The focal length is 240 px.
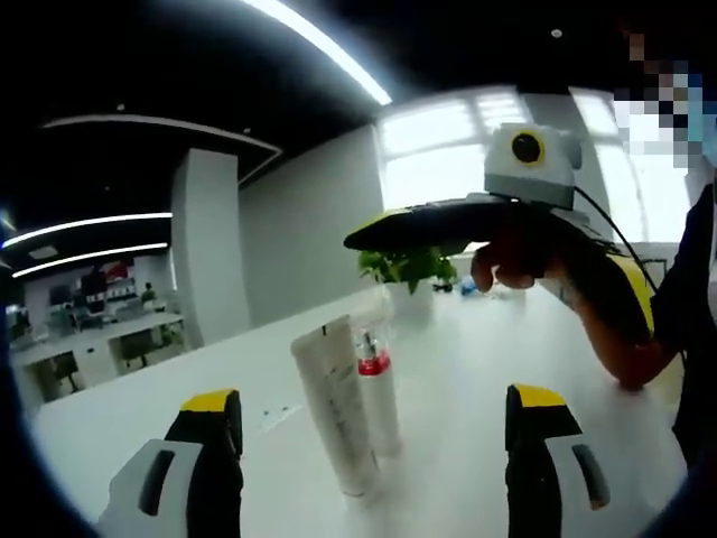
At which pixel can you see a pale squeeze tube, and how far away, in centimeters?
(336, 417), 13.3 centimeters

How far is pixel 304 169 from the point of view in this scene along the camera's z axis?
112.34 inches

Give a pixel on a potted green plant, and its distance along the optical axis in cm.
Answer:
[409,275], 76.9 cm

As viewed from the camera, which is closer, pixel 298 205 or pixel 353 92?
pixel 353 92

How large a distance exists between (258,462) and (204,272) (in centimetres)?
252.4

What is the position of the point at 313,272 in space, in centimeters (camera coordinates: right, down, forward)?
(-73.3, -13.1, 297.7)

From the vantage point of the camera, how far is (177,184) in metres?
1.984

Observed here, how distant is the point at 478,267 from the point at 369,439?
165 mm

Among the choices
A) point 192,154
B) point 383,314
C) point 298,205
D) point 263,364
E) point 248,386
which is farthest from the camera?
point 298,205

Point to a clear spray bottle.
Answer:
(376, 392)

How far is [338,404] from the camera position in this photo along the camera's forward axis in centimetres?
13.7

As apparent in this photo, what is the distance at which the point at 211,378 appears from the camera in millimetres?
456

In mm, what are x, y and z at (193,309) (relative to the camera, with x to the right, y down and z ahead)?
(-1907, 287, 2025)

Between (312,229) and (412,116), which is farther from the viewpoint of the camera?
(312,229)

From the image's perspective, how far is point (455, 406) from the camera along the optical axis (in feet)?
0.996

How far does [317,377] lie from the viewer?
128mm

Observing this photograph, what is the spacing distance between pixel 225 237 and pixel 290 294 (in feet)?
4.106

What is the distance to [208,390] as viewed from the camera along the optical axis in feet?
1.301

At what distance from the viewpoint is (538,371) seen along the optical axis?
32.4cm

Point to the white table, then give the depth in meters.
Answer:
(471, 370), 0.400 meters

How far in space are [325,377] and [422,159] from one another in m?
2.529
